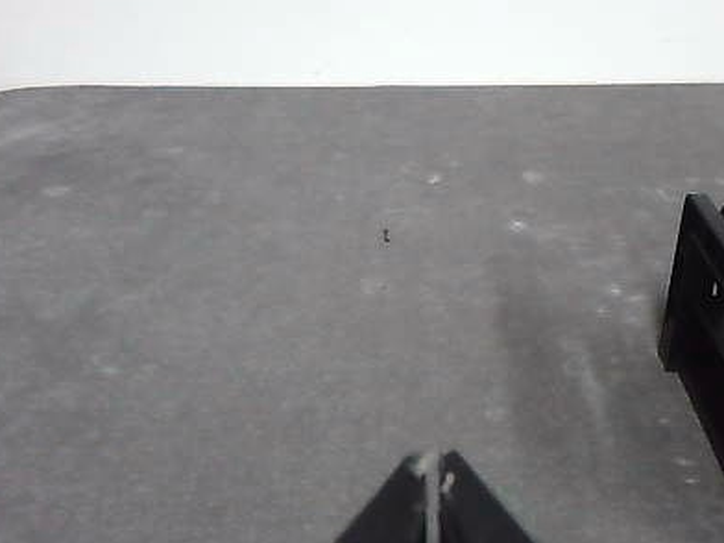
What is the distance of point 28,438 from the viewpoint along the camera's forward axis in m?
0.339

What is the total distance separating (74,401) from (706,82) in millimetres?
570

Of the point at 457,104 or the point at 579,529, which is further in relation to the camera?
the point at 457,104

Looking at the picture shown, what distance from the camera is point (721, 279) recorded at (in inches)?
11.17

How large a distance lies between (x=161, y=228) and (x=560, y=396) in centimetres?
26.4

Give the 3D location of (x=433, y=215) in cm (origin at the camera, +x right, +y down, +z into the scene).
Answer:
(4.2, -3.4, 49.9)

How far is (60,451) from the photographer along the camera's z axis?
0.332 meters

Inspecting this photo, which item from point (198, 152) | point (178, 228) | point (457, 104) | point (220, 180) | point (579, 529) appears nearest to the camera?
point (579, 529)

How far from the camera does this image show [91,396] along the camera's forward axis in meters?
0.362

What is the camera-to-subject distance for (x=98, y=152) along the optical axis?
61.3 centimetres

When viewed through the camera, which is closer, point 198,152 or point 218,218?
point 218,218

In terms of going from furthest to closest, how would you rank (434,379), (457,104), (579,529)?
(457,104) → (434,379) → (579,529)

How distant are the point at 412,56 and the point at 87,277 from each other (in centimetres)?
35.7

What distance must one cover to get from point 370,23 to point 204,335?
37.9 cm

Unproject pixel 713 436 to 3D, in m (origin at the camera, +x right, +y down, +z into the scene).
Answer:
(0.133, 0.063, 0.308)

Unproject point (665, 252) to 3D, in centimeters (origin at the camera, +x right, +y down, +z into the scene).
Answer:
(16.5, -1.1, 44.5)

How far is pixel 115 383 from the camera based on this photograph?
0.369 m

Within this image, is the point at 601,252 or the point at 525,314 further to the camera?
the point at 601,252

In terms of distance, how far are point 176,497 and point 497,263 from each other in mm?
213

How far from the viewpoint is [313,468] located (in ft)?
1.031

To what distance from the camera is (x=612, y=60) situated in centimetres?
68.5

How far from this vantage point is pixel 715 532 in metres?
0.274

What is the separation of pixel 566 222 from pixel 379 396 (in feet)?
0.627
